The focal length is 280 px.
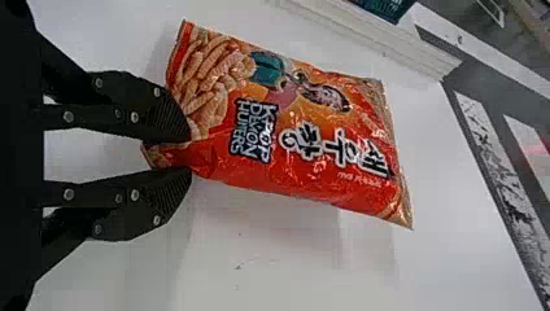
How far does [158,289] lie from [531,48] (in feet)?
21.862

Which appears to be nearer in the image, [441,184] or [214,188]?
[214,188]

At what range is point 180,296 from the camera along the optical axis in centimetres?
17.8

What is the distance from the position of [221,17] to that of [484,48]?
14.152 ft

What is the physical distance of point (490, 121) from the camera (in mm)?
2517

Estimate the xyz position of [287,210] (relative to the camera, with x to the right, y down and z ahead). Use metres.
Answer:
(0.007, 0.049, 0.243)

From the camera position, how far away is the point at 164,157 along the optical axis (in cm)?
19.5

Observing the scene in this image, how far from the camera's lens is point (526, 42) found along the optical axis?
4.853 meters

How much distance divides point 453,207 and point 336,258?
203mm

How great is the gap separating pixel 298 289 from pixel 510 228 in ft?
7.265

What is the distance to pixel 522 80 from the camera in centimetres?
359.1

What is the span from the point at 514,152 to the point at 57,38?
10.250 ft

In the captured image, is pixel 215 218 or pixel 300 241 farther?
pixel 300 241

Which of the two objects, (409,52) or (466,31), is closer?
(409,52)

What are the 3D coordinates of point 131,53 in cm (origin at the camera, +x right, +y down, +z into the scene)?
(-13.2, -9.0, 24.9)

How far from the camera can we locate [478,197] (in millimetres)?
389

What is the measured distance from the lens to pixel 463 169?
0.410m

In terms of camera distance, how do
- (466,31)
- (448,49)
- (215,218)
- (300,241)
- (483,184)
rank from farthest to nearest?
(466,31), (448,49), (483,184), (300,241), (215,218)

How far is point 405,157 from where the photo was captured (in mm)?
360

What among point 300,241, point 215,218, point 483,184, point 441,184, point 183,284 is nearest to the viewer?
point 183,284

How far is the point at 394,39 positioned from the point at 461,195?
26.0 centimetres

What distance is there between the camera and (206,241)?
0.201 m

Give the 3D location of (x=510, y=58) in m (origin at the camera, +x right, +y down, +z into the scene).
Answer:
(3.198, -1.323, 3.866)
